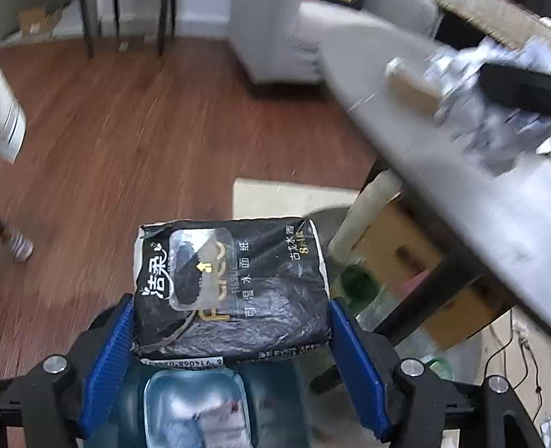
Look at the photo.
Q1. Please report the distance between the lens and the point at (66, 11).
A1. 163.2 centimeters

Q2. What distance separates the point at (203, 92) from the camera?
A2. 112.6 centimeters

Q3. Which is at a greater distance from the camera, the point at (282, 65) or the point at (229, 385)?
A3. The point at (282, 65)

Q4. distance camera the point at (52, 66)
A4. 112.4 centimeters

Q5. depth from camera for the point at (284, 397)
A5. 34.7 centimeters

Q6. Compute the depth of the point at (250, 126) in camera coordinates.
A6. 104.0 centimeters

